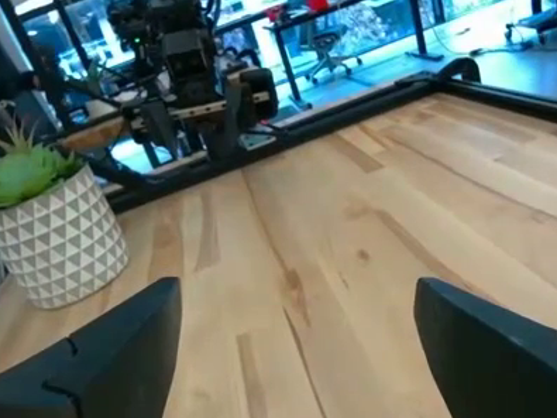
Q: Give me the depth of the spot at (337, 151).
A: roughly 67.4 centimetres
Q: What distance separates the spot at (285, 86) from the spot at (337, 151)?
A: roughly 407.2 centimetres
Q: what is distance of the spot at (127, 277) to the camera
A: roughly 52.8 centimetres
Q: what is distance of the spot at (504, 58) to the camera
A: roughly 380.0 centimetres
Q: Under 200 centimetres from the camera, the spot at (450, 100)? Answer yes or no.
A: yes
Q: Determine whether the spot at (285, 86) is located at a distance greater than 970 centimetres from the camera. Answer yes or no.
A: no
